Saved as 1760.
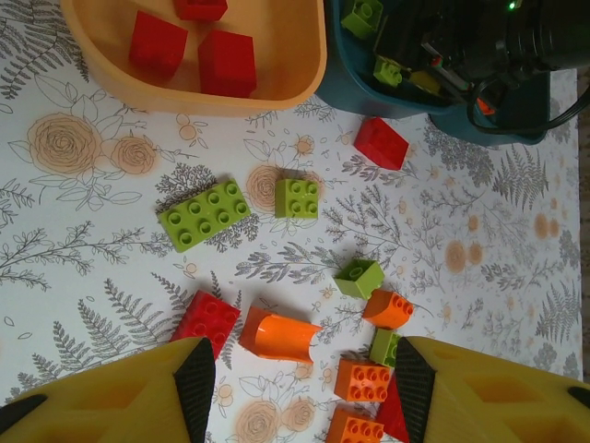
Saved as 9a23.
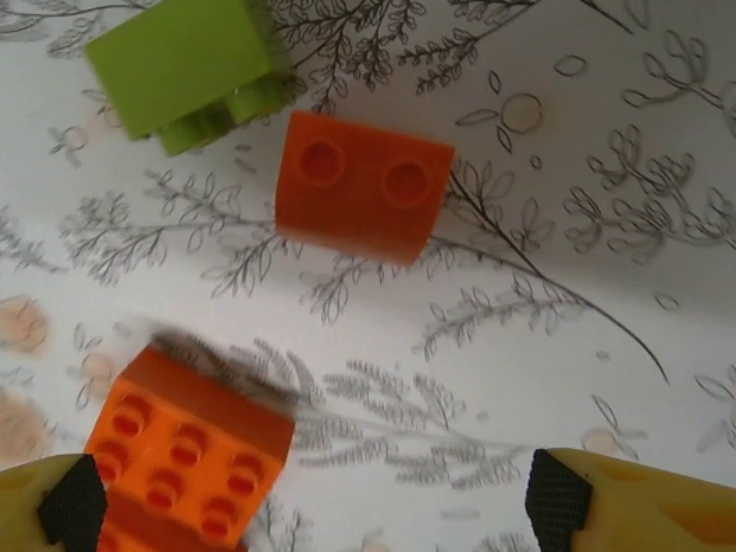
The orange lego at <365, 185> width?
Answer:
1.2 in
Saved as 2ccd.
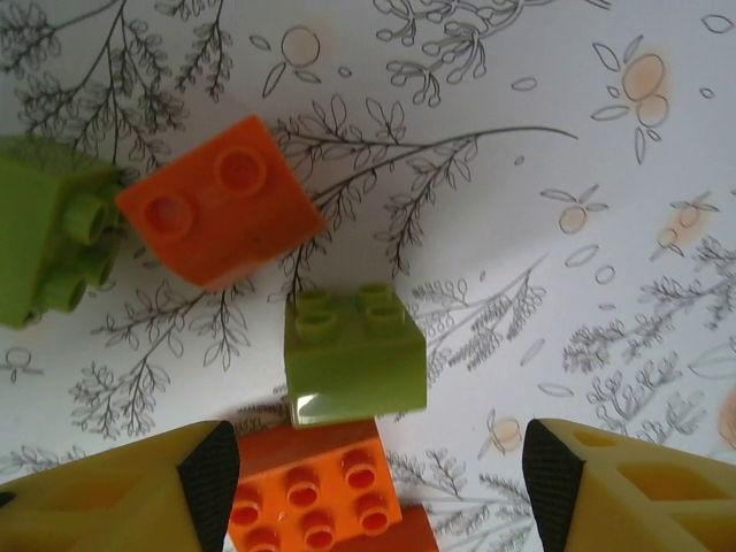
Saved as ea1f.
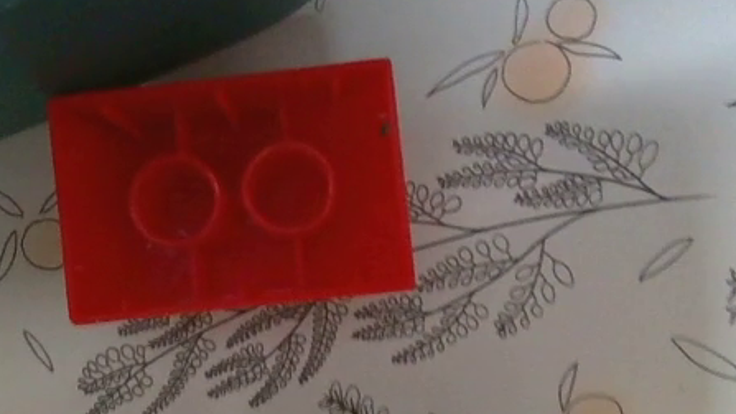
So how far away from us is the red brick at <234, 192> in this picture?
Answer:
3.5 in
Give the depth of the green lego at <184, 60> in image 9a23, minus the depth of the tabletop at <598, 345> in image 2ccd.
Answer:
-2.0 in
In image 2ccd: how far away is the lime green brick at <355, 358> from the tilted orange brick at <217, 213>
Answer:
1.7 in
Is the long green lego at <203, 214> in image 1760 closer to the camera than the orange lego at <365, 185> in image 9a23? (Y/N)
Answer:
N
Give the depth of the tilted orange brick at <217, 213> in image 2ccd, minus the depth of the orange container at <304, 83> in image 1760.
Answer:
-6.8 in
